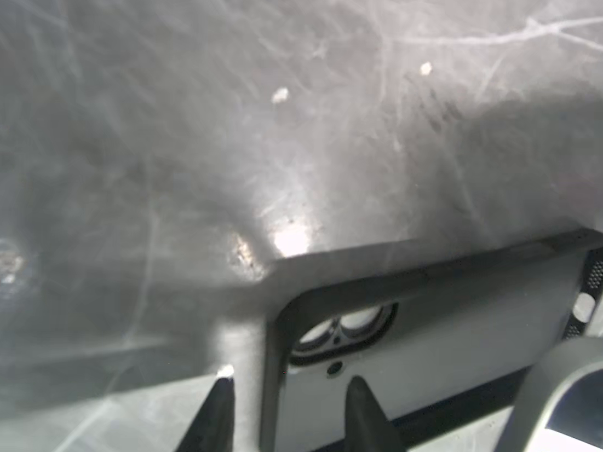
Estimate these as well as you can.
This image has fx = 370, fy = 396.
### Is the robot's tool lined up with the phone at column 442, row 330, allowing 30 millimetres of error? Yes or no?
No

